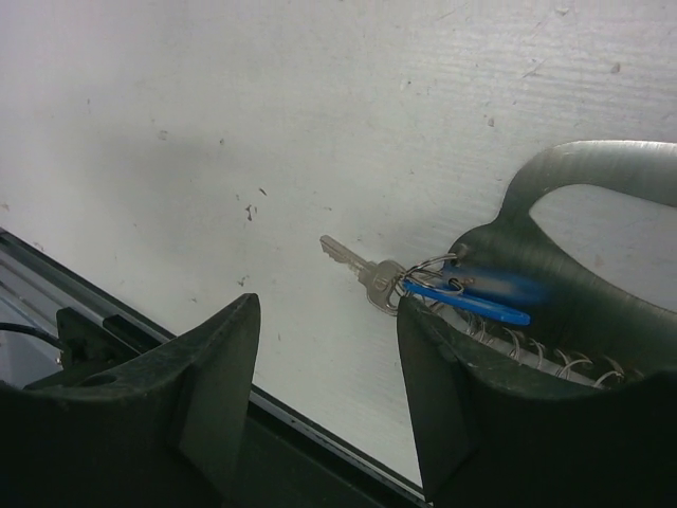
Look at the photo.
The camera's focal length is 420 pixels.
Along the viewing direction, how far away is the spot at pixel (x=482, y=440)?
approximately 6.6 centimetres
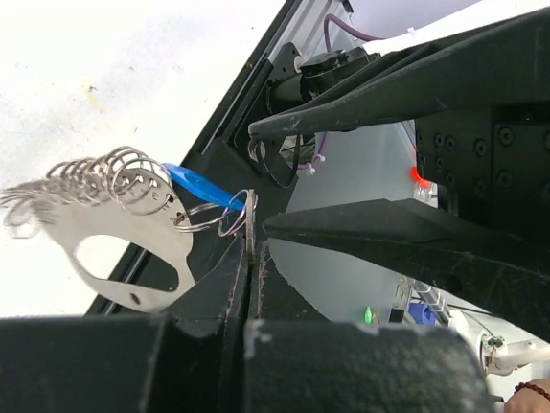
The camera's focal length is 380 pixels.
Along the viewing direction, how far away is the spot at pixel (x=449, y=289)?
approximately 13.0 centimetres
